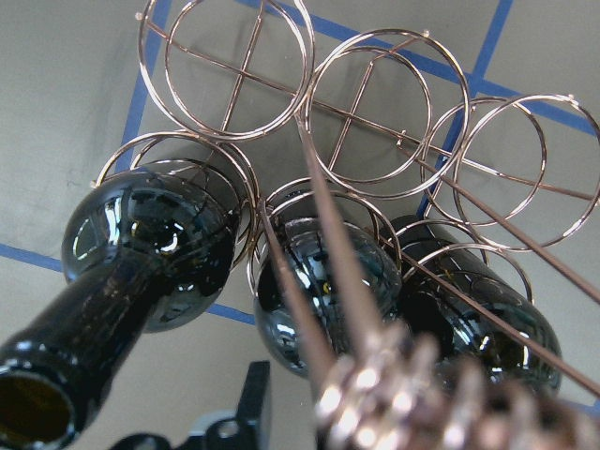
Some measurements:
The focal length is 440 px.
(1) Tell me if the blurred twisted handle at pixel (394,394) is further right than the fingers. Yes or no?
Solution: yes
